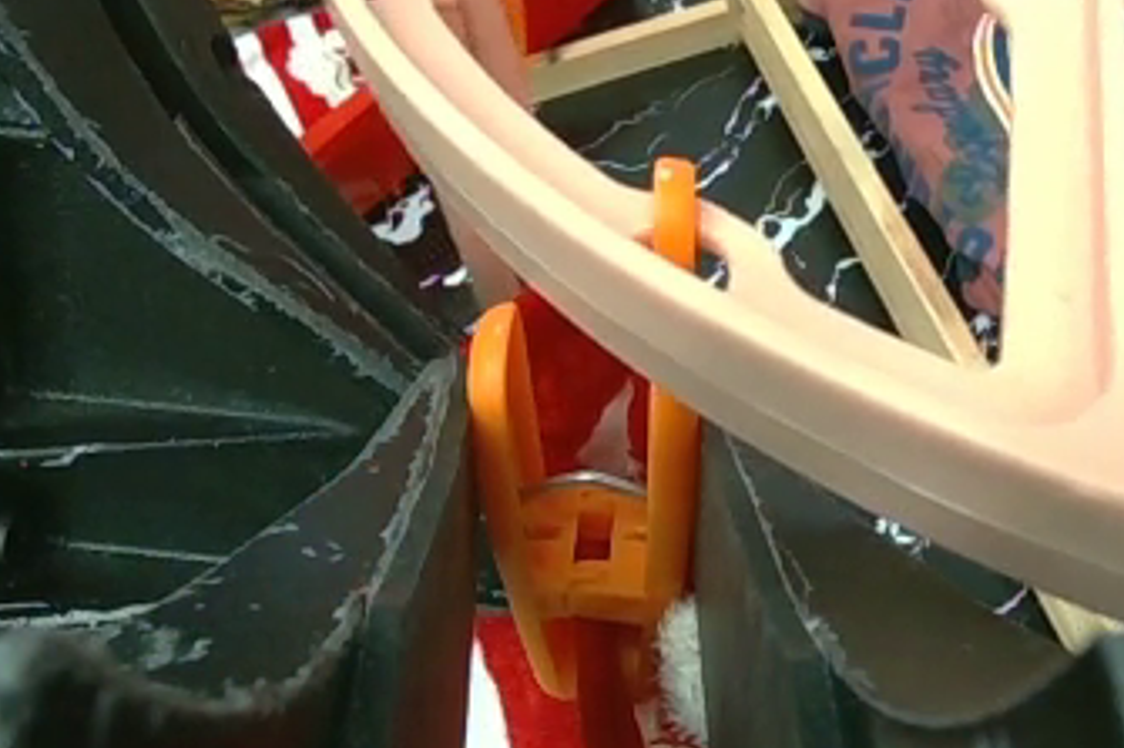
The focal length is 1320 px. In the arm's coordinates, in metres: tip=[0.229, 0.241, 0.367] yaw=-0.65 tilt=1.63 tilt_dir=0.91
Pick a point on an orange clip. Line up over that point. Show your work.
Orange clip: at (578, 501)
Going straight down, the gripper lands at: (591, 413)
Offset right in the image ≈ 0.000 m
Offset up in the image ≈ -0.015 m
Image right, in the arm's axes = (cos(yaw), sin(yaw)) = (cos(-0.65), sin(-0.65)) = (0.796, -0.605)
Image up, in the arm's axes = (-sin(yaw), cos(yaw)) = (0.605, 0.796)
Move = offset right × image right + offset up × image up = 0.000 × (0.796, -0.605) + (-0.015) × (0.605, 0.796) = (-0.009, -0.012) m
Goal = tip + move = (0.229, 0.241) + (-0.009, -0.012) = (0.220, 0.229) m
Distance to move = √((-0.009)² + (-0.012)²) = 0.015 m
Already lined up (within 0.02 m)? 0.015 < 0.02, so yes
